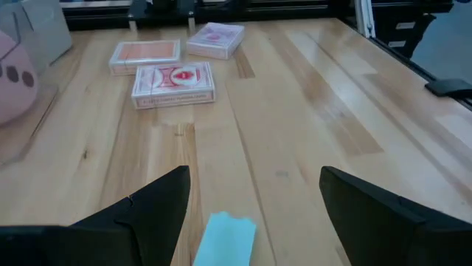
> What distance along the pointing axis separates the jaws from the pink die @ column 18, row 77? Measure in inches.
5.9
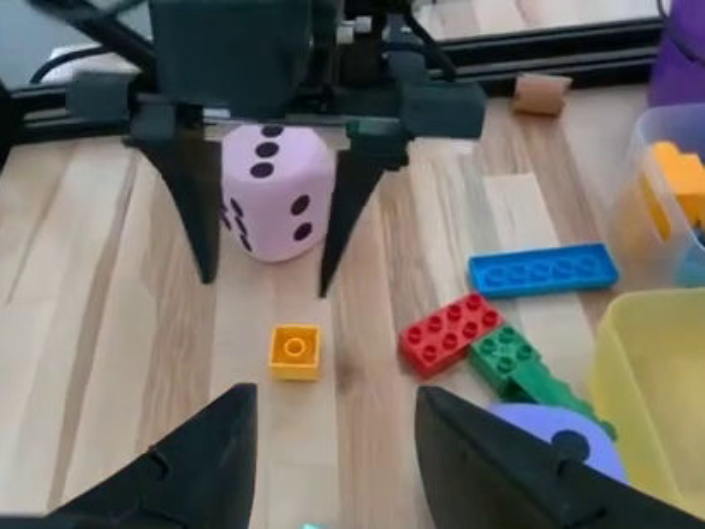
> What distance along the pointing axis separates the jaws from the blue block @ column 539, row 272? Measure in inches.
11.5
